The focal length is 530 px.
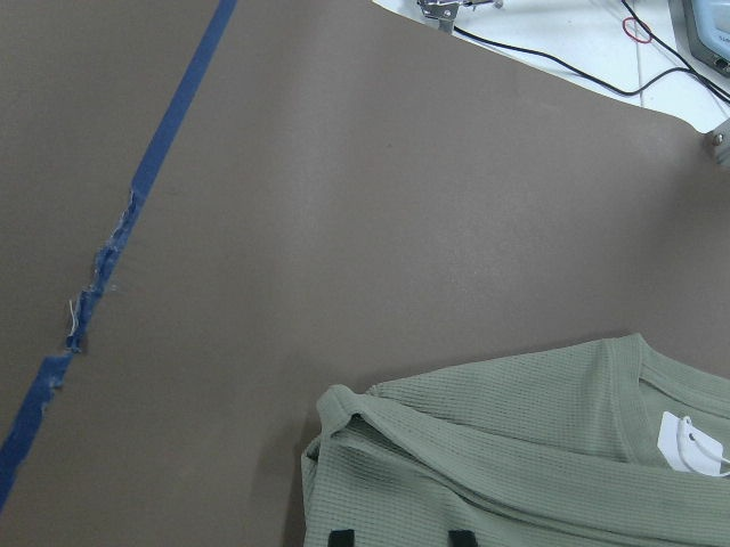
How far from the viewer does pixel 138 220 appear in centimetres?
26.0

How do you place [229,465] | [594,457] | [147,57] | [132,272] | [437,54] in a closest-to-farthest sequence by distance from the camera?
[229,465]
[132,272]
[594,457]
[147,57]
[437,54]

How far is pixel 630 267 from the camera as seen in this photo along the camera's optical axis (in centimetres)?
33.8

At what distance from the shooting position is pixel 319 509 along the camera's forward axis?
0.227m

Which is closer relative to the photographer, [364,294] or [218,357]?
[218,357]

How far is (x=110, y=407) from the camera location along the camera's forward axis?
224mm

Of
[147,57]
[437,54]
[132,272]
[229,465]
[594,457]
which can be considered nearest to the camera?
[229,465]

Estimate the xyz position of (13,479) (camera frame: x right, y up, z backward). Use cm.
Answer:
(-13.6, -7.8, -20.4)

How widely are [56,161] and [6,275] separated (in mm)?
63

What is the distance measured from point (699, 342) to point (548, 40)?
15.49 inches

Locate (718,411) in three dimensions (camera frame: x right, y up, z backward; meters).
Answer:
(0.207, -0.080, -0.311)

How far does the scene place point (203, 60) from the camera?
0.310 m

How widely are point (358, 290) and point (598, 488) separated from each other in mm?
157

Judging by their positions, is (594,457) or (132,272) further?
(594,457)

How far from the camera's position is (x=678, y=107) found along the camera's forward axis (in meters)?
0.598

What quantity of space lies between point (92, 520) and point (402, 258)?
0.187m

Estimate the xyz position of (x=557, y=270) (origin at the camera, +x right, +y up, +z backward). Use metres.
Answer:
(0.116, 0.004, -0.321)

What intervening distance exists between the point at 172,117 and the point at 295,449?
187mm

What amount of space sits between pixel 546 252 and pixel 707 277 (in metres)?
0.123

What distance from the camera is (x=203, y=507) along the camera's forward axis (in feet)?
0.716

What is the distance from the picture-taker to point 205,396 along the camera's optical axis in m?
0.236

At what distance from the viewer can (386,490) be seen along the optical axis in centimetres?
24.1

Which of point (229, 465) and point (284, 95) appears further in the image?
point (284, 95)
